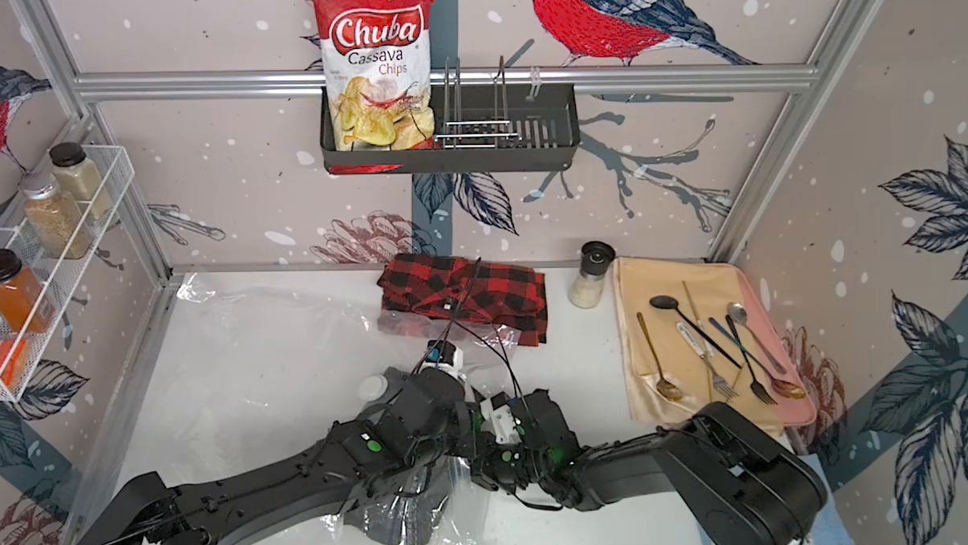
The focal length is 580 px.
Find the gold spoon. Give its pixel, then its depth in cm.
(667, 389), 101.8 cm
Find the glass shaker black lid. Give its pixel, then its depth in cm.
(589, 286), 113.7 cm
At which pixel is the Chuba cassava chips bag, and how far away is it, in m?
(379, 61), 0.827 m
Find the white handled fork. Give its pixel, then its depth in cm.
(690, 338), 109.4 cm
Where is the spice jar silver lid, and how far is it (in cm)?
(58, 221), 76.9 cm
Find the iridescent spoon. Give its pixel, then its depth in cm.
(783, 387), 101.9 cm
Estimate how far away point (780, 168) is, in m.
1.07
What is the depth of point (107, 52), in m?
0.93
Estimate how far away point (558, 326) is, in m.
1.13
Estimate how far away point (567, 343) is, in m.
1.10
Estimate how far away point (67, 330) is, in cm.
96.8
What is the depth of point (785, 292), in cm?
108.5
